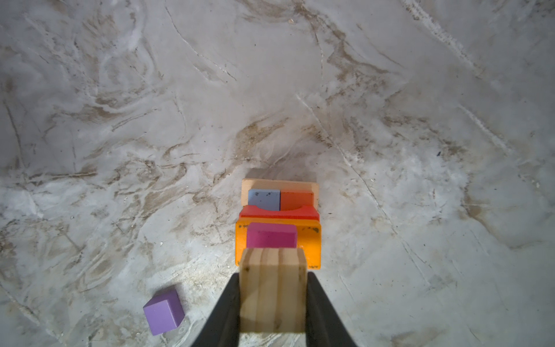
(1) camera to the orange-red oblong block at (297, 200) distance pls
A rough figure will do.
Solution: 0.17 m
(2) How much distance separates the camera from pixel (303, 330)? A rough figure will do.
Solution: 0.08 m
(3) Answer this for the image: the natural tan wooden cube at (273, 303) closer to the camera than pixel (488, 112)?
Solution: Yep
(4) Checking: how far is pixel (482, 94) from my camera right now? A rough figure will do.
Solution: 0.19 m
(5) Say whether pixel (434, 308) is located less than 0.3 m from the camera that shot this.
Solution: Yep
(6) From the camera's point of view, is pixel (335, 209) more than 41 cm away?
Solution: Nope
